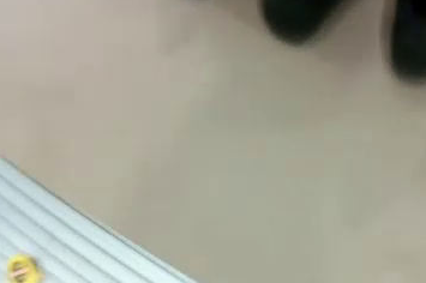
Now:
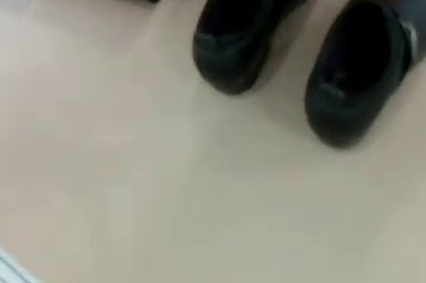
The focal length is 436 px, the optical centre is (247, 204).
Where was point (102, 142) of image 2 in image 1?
[79, 37]
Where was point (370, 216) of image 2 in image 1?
[316, 102]
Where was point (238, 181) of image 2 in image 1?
[200, 69]
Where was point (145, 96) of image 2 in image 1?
out of view
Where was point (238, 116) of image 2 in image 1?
[203, 14]
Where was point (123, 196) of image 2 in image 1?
[97, 83]
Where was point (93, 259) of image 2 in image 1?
[68, 141]
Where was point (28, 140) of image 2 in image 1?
[10, 40]
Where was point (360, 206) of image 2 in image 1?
[308, 93]
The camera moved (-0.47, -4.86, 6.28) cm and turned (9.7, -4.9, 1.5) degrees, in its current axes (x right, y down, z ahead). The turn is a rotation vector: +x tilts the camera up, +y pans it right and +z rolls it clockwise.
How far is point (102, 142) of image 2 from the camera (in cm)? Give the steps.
Same point in image 1: (79, 37)
Lens distortion: too large to triangulate
Depth ≈ 50.9 cm
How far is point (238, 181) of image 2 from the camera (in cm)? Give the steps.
Same point in image 1: (200, 69)
Lens distortion: too large to triangulate
Depth ≈ 46.3 cm
